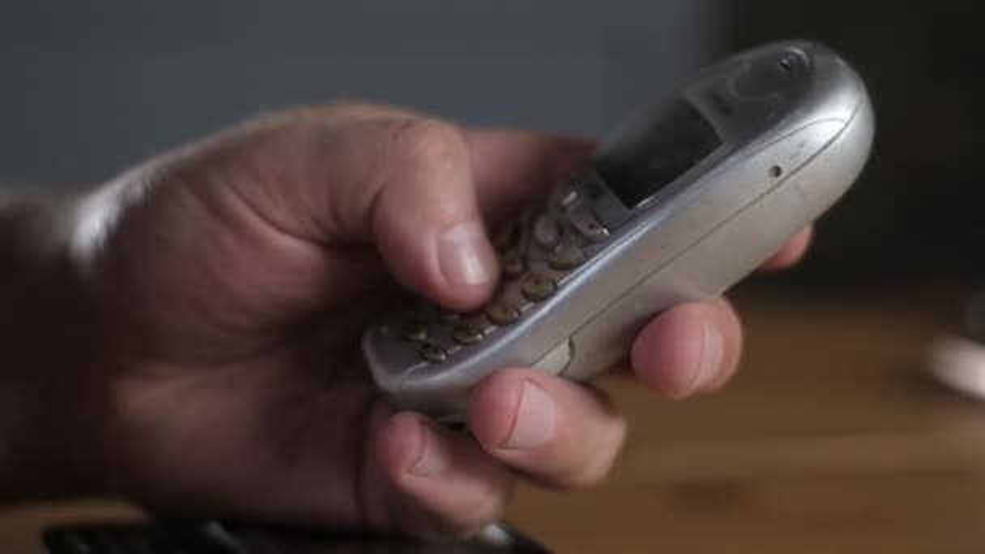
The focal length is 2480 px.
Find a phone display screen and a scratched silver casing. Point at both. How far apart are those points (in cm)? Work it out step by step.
Phone display screen: pixel (655, 151), depth ≈ 57.9 cm
Scratched silver casing: pixel (669, 227), depth ≈ 54.7 cm
Offset across the image ≈ 1.8 cm
Depth offset = 57.9 - 54.7 = 3.2 cm
Straight-line distance = √(offset across the image² + depth offset²) = √(1.8² + 3.2²) = 3.7 cm
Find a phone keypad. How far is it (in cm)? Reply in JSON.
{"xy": [522, 276], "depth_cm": 57.8}
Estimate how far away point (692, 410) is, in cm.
80.0
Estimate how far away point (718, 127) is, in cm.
55.8
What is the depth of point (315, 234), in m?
0.636
